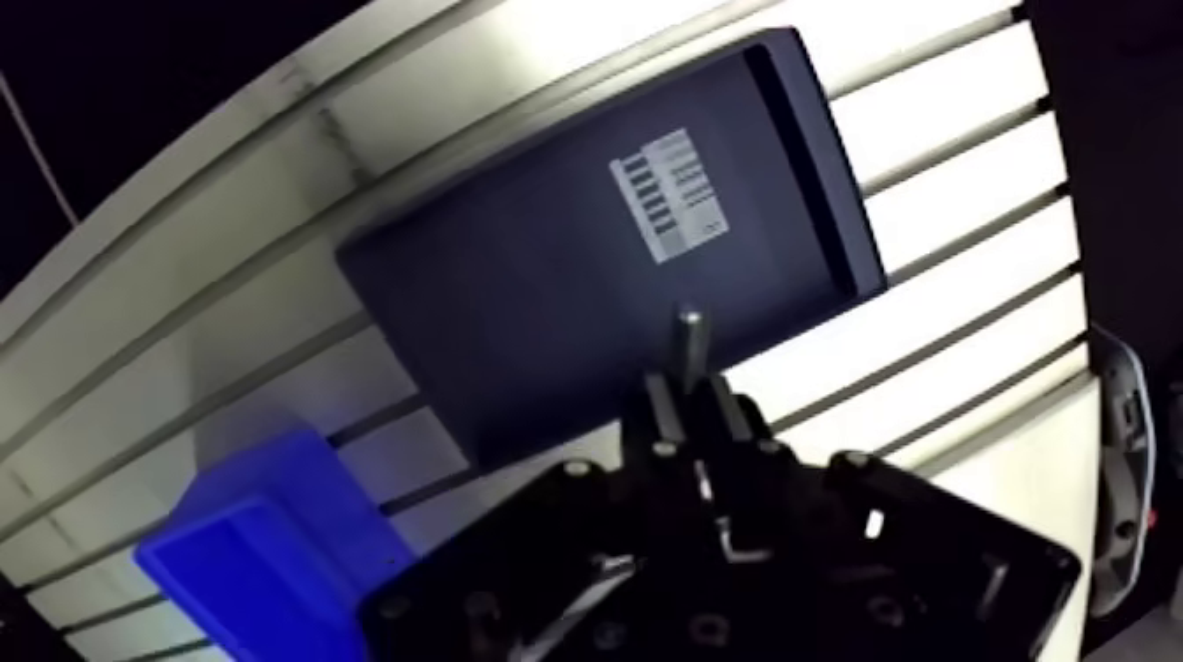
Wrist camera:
How long does the white printed label measure from end to end in m?
=> 0.050
the depth at the white printed label in m?
=> 0.281
Determine whether the white printed label is narrower than 0.02 meters.
=> no
